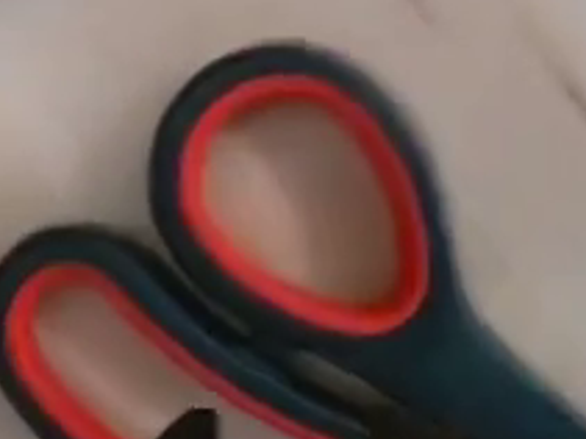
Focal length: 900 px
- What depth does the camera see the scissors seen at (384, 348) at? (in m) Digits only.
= 0.135
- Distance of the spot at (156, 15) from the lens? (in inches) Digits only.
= 5.2
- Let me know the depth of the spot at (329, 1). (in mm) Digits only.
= 133
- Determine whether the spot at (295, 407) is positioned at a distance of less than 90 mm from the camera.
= Nope
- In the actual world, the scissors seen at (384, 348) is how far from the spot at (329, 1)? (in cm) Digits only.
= 5.1
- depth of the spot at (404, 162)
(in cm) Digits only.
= 13.2
